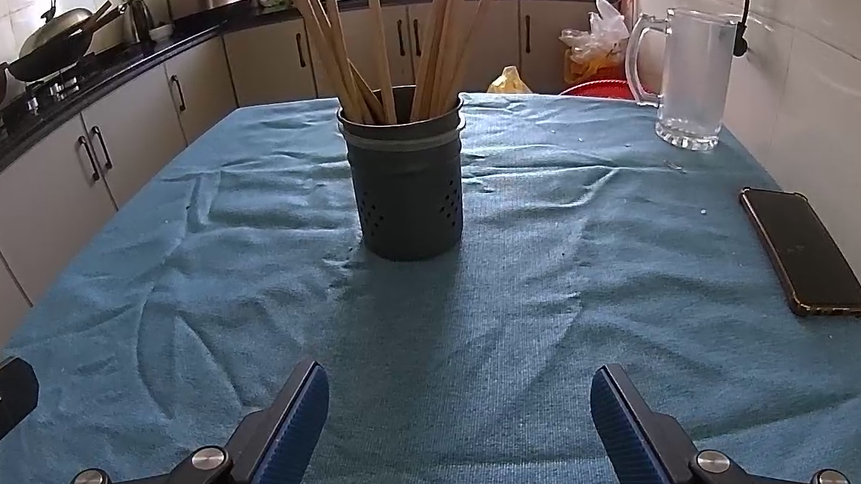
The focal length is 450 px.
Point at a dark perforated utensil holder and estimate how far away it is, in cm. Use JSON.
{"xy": [407, 168], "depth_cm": 26.7}
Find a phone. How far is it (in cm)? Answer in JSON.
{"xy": [818, 280], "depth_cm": 25.9}
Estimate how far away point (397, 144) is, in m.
0.256
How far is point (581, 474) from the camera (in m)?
0.184
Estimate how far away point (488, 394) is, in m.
0.224
